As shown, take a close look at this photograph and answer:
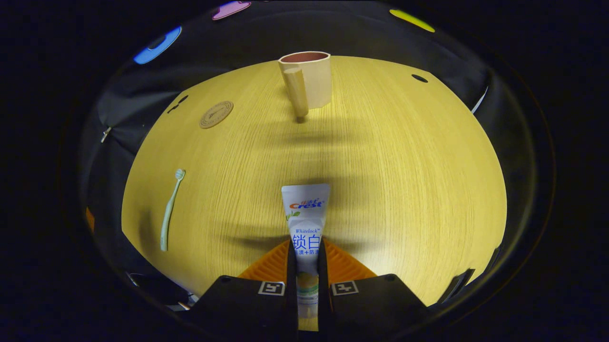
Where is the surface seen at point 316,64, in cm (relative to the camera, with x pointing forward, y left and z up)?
(13.8, -1.3, 15.2)

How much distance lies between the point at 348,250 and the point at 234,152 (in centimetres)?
19.9

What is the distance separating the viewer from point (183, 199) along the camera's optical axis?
0.178 metres

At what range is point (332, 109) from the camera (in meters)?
0.208

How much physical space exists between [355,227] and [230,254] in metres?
0.145

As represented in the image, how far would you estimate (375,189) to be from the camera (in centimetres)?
15.1

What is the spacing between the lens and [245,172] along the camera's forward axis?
0.180m

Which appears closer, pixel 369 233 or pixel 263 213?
pixel 369 233

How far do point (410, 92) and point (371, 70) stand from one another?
0.123m

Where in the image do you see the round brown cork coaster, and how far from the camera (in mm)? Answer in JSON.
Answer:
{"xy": [215, 114], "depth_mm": 249}

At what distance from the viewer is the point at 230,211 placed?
0.161 meters

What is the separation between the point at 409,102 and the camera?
0.202 meters

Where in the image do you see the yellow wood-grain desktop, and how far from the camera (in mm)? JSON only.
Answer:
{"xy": [404, 166], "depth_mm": 156}

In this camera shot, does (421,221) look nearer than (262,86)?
Yes

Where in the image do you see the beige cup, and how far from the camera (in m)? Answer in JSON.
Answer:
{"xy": [307, 80], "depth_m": 0.159}

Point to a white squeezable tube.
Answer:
[306,223]

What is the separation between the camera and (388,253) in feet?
0.399

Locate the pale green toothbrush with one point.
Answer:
(168,212)

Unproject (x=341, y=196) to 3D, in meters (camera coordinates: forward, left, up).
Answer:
(0.154, -0.038, -0.026)

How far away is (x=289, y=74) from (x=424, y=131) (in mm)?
210

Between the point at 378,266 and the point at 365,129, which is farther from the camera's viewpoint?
the point at 365,129

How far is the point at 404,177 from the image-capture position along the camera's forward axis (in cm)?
15.1
